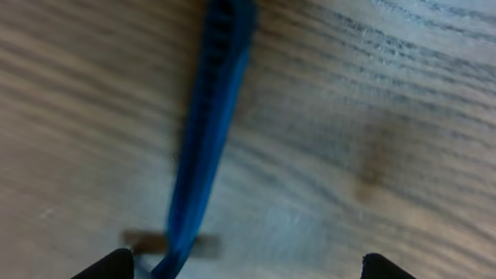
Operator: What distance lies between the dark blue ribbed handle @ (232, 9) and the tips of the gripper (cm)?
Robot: 7.2 centimetres
